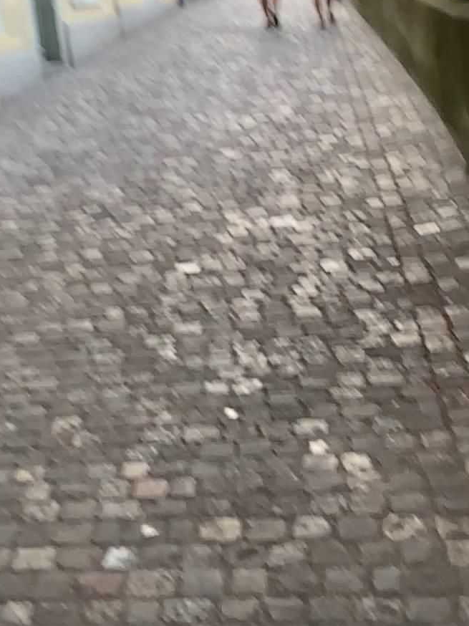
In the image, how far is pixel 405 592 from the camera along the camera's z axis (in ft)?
8.00

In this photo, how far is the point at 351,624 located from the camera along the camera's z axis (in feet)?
7.72

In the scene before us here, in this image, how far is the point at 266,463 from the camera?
9.85 ft

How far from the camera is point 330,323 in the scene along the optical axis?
12.8ft

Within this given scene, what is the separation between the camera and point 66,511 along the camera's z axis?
9.34 feet

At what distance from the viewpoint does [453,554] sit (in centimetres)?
255

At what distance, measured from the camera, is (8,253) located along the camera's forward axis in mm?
4968

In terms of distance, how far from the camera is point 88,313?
4198mm
